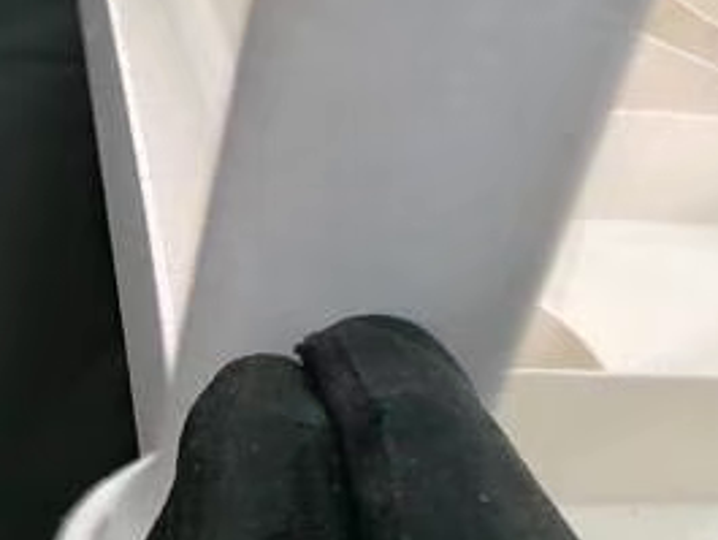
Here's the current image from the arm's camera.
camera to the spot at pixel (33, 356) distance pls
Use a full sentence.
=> As far as I can tell, the spot at pixel (33, 356) is 23 centimetres from the camera.
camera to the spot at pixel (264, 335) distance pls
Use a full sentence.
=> As far as I can tell, the spot at pixel (264, 335) is 11 centimetres from the camera.
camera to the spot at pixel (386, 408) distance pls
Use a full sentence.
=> As far as I can tell, the spot at pixel (386, 408) is 8 centimetres from the camera.
